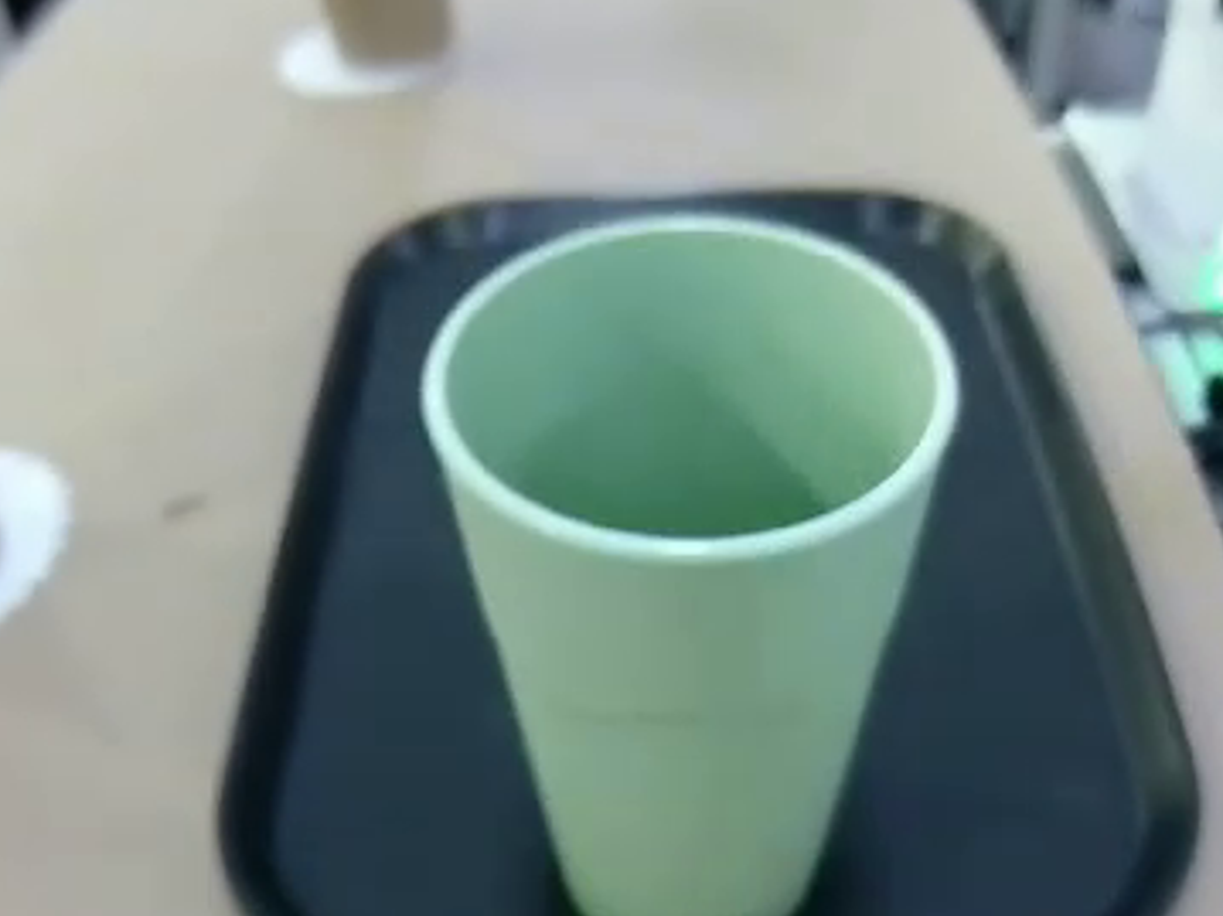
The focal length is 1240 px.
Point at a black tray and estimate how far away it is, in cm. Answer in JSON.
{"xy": [1020, 812], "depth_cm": 31.6}
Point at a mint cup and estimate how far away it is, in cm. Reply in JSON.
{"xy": [686, 413], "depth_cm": 25.0}
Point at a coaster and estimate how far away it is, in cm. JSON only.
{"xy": [28, 495], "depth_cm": 42.7}
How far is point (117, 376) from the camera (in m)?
0.470
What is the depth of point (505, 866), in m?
0.320
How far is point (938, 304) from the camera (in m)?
0.451
